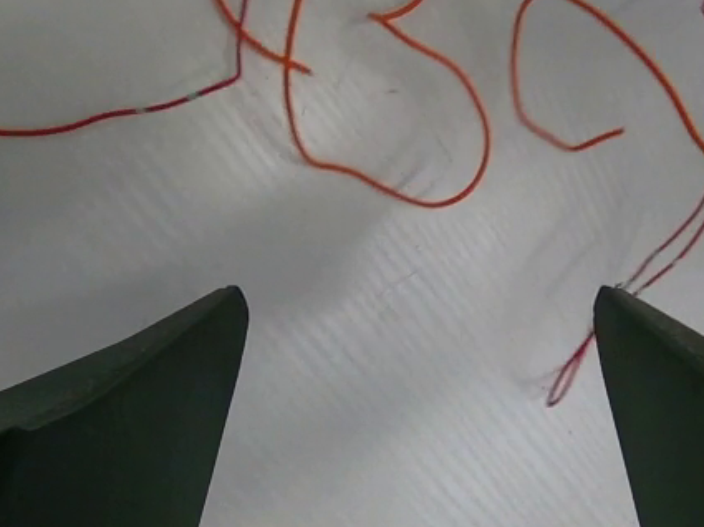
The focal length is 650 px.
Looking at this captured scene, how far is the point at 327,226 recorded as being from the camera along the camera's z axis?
0.658ft

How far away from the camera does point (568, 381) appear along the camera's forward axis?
236 millimetres

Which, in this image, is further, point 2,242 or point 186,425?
point 2,242

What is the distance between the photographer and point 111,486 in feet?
0.305

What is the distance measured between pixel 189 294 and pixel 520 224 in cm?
11.0

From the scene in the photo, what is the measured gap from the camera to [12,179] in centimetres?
17.6

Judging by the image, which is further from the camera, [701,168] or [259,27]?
[701,168]

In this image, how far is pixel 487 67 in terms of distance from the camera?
20.5 cm

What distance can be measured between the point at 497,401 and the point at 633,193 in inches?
3.61

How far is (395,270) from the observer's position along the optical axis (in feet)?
0.686

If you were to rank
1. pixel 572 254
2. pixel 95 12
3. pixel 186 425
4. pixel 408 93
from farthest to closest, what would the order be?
pixel 572 254 > pixel 408 93 > pixel 95 12 > pixel 186 425

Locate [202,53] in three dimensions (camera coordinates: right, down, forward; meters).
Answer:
(-0.042, -0.059, 0.182)

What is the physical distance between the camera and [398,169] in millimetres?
203

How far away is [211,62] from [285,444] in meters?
0.119

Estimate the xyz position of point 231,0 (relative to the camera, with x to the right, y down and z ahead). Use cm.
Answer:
(-3.5, -7.4, 18.2)

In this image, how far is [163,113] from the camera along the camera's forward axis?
18.3cm

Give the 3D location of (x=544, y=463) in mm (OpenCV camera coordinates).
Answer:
(71, 75, 240)

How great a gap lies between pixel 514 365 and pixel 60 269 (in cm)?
14.8

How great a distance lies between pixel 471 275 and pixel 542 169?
0.044 meters

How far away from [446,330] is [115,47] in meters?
0.132

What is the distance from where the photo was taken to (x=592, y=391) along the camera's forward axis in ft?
0.788

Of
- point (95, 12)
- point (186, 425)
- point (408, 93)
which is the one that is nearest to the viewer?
point (186, 425)
